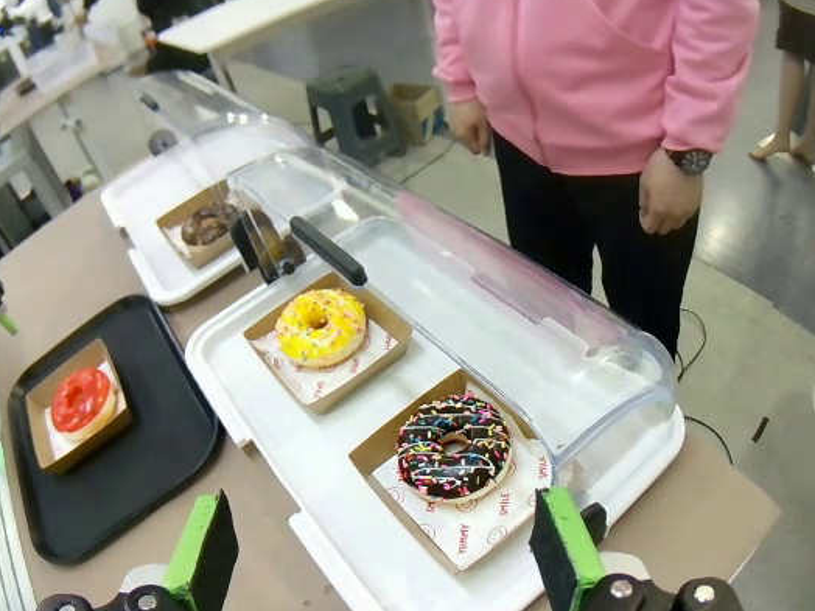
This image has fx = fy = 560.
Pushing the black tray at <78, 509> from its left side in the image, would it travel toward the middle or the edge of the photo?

The middle

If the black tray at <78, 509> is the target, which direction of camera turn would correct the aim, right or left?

Left

